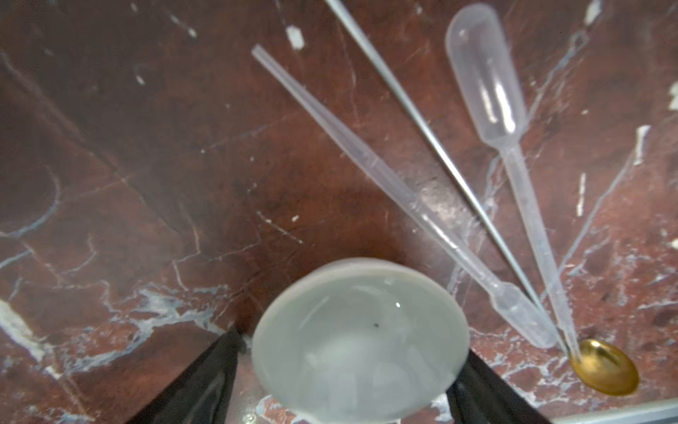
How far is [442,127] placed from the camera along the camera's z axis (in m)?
0.073

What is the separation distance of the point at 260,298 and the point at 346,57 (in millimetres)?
82

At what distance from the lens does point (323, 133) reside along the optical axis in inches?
2.84

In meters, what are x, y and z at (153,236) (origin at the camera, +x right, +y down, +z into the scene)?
(-0.062, 0.008, 0.081)

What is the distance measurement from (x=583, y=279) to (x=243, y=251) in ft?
0.440

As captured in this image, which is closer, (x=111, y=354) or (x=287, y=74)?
(x=287, y=74)

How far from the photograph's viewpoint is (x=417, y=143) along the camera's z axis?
74mm

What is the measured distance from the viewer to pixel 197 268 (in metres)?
0.086

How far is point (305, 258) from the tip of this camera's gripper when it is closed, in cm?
3.7

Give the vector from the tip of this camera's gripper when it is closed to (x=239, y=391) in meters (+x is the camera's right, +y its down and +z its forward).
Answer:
(-0.044, 0.026, 0.014)

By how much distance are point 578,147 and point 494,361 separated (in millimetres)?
91

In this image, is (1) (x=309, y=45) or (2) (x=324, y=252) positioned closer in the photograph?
(1) (x=309, y=45)

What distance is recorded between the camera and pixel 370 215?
0.082 metres

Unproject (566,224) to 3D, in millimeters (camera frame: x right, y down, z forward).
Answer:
(84, 5, 87)

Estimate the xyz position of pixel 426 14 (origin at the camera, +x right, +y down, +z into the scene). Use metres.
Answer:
(0.024, -0.049, 0.063)

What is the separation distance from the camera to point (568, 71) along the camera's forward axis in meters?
0.069

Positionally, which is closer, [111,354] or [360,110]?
[360,110]

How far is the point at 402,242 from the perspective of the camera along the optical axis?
0.086m

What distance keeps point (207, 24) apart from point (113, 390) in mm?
143

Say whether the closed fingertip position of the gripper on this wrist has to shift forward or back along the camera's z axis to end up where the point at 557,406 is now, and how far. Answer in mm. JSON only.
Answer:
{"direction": "forward", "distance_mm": 30}

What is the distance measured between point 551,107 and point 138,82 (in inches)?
4.74

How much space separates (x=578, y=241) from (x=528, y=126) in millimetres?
50

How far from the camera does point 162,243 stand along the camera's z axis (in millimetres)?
82

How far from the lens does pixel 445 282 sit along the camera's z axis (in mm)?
93

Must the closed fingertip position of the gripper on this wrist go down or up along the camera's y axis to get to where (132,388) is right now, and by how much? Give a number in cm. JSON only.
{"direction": "down", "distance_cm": 2.2}
